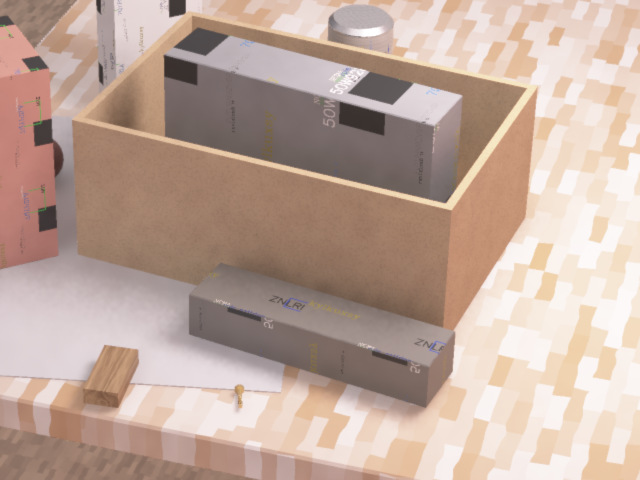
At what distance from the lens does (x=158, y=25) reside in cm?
177.8

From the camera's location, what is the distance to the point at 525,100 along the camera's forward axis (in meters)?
1.596

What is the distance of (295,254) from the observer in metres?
1.534

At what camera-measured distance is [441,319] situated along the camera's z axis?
1.511m

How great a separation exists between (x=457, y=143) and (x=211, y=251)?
7.94 inches

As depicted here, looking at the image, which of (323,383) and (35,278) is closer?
(323,383)

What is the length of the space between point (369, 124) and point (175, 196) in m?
0.160

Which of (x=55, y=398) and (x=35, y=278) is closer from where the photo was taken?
(x=55, y=398)

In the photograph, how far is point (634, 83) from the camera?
6.166 feet

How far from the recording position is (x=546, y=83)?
6.151ft

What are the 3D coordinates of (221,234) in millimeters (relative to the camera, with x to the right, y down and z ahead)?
(-73, -4, 1552)

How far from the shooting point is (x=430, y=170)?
1.494 meters

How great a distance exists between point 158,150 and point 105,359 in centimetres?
16.4

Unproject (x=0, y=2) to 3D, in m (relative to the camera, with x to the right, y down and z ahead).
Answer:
(-0.617, -0.458, 4.024)

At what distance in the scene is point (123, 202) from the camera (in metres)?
1.573

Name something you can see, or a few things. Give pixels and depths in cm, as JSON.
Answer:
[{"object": "box", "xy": [322, 334], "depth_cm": 147.4}]

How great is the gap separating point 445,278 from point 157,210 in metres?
0.229
